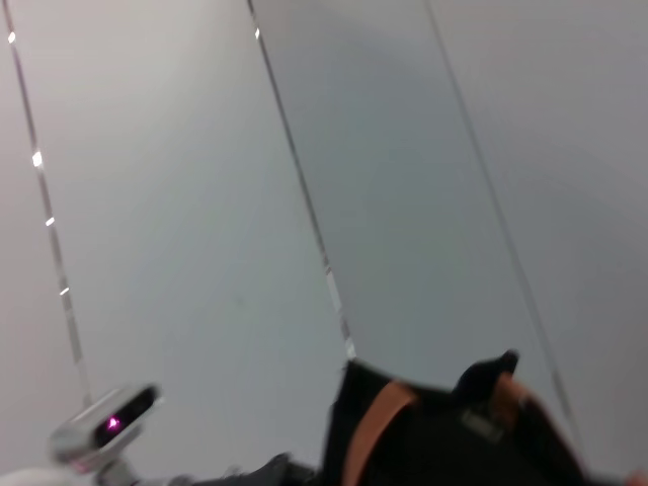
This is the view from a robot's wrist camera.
the spot at (x=90, y=43) camera range: 0.920 m
the spot at (x=15, y=390) camera depth: 0.786 m
the spot at (x=174, y=316) distance from lens: 0.891 m
